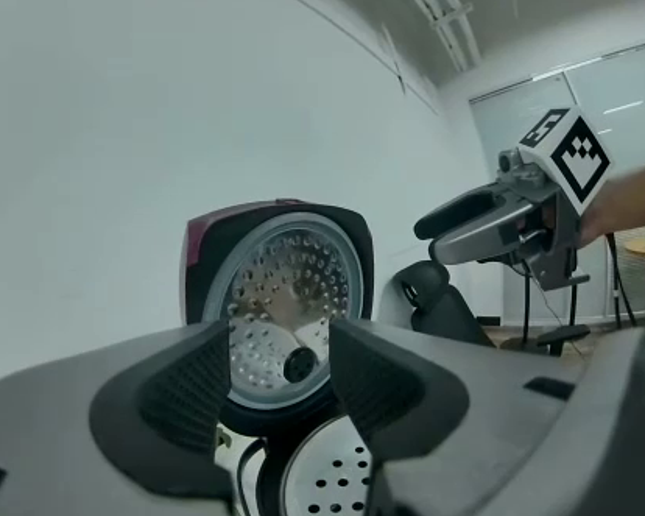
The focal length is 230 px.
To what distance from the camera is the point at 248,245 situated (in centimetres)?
21.1

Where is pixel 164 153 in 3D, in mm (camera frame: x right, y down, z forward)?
(-298, -190, 351)

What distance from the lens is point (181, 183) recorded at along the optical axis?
38.1 cm

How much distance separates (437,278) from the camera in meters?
1.013

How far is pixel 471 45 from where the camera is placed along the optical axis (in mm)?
1605

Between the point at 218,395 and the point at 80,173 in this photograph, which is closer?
the point at 218,395

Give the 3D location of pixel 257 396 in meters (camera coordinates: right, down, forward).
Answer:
(-0.066, 0.157, 0.248)

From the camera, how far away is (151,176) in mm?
338

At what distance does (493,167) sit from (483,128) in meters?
0.430

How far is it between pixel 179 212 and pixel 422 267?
0.943 meters

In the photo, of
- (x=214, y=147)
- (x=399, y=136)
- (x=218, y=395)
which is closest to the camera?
(x=218, y=395)

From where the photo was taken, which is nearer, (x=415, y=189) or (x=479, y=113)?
(x=415, y=189)

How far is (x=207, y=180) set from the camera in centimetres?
42.1

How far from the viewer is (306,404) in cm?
29.4

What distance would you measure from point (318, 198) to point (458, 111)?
2.593 metres

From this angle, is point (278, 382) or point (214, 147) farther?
point (214, 147)

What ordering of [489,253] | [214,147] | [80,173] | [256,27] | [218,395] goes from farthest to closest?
[256,27] > [214,147] > [80,173] > [489,253] > [218,395]

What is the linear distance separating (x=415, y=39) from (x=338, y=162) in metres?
2.836

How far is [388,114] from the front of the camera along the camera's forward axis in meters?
1.084

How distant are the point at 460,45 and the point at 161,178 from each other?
2.814 metres

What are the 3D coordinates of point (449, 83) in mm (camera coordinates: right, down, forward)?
(1562, -1894, 2143)

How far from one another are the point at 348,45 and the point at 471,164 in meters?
1.996

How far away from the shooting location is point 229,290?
8.23 inches
